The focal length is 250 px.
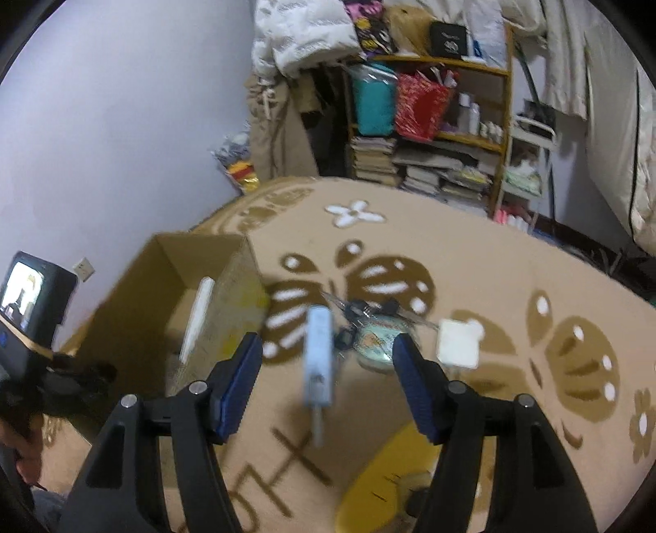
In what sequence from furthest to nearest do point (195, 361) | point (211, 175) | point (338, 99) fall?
point (211, 175) > point (338, 99) > point (195, 361)

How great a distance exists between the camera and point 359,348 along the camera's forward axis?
0.24 metres

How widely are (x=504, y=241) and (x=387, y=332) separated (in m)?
0.28

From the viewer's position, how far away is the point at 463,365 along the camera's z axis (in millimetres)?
205

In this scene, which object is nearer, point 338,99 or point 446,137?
point 446,137

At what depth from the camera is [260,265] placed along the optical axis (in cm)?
35.7

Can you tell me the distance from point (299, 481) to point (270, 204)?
0.49 metres

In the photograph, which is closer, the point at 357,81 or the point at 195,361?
the point at 195,361

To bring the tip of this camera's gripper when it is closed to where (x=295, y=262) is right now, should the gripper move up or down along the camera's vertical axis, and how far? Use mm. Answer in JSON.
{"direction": "up", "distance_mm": 50}

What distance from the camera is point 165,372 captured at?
0.24 m

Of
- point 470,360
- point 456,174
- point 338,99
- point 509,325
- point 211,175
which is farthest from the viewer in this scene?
point 211,175

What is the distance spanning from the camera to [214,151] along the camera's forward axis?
101.5 centimetres

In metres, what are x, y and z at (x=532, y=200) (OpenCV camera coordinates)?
(0.801, -0.278, 0.709)

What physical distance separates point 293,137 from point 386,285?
0.97m

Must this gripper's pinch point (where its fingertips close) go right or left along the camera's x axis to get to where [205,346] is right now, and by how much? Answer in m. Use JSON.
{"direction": "left", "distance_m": 0.091}

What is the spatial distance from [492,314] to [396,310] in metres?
0.12

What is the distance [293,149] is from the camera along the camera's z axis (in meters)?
1.06

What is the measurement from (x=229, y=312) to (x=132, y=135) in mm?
1093

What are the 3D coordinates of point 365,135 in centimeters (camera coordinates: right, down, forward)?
(17.0, -59.1, 97.5)

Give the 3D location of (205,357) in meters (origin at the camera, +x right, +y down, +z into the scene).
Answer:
(-0.091, 0.064, 0.167)

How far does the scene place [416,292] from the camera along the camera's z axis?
0.966 ft

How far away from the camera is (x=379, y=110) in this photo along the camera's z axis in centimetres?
82.5

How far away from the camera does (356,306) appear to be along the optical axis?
285 millimetres

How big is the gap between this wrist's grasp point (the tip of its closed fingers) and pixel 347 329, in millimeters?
151

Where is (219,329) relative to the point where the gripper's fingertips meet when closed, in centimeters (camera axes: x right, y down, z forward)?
(-8.8, 1.0, 5.9)

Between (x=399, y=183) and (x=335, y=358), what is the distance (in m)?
1.01

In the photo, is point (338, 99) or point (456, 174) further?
point (338, 99)
